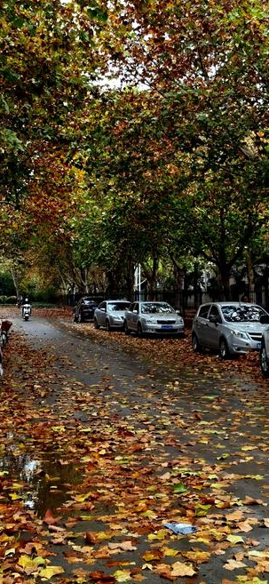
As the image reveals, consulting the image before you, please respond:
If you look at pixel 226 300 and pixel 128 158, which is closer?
pixel 128 158

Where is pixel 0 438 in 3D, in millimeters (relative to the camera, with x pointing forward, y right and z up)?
(9064, -1794, -1943)

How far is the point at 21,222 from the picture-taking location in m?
34.7

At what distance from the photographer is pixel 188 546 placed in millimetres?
5240

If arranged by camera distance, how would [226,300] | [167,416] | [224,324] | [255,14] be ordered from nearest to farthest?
[167,416] → [255,14] → [224,324] → [226,300]

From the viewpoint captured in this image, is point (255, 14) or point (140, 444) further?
point (255, 14)

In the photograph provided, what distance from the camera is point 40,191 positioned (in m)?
25.9

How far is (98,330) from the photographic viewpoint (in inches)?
1459

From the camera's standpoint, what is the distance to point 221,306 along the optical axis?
19.4 meters

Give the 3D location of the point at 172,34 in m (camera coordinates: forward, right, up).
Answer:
(15.41, 0.92, 6.17)

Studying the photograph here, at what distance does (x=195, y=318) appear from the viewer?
21849 mm

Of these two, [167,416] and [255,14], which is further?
[255,14]

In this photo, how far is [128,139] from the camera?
715 inches

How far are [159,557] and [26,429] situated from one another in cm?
491

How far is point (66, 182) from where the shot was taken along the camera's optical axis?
23362 mm

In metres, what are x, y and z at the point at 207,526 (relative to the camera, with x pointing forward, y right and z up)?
(5.61, 0.59, -1.90)

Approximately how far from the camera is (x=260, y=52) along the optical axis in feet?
44.1

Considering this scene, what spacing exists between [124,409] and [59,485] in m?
4.21

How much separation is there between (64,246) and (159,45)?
4425cm

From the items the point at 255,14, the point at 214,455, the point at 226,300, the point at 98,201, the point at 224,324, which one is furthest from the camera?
the point at 98,201

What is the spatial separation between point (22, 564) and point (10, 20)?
25.7 ft

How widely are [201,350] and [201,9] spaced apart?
35.8ft

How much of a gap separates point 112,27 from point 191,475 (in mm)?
12289
